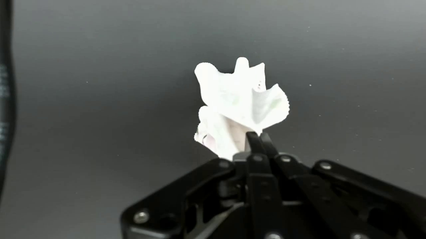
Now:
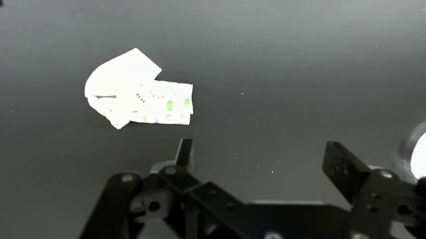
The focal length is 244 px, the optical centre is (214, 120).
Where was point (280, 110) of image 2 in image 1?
[348, 106]
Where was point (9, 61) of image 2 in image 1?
[90, 33]
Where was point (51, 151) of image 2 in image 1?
[117, 124]
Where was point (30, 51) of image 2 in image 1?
[110, 24]
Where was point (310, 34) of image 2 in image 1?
[396, 26]
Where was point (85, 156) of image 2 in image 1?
[147, 132]
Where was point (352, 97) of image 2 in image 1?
out of view
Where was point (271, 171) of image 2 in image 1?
hidden
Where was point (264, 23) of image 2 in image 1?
[347, 10]
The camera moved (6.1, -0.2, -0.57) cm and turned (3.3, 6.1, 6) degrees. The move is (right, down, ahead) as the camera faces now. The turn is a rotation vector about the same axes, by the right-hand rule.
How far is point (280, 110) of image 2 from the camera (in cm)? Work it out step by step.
Same point in image 1: (348, 106)
Lens distortion: small
Without the rotation = (348, 106) rotated by (-3.3, -6.1, -6) degrees = (314, 109)
Disparity in x = 314 − 280 = 34 px
Pixels from centre = 314 − 214 = 100 px
Depth = (focal length × move right − pixels from centre × move ahead) / disparity = (244 × 6.1 − 100 × (-0.57)) / 34 = (1488.4 − (-57)) / 34 = 1545.4 / 34 = 45.5 cm
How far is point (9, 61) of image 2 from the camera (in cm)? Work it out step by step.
Same point in image 1: (90, 33)
Lens distortion: small
Without the rotation = (90, 33) rotated by (-3.3, -6.1, -6) degrees = (50, 59)
Disparity in x = 50 − 9 = 41 px
Pixels from centre = 50 − 214 = -164 px
Depth = (focal length × move right − pixels from centre × move ahead) / disparity = (244 × 6.1 − (-164) × (-0.57)) / 41 = (1488.4 − 93.48) / 41 = 1394.92 / 41 = 34.0 cm
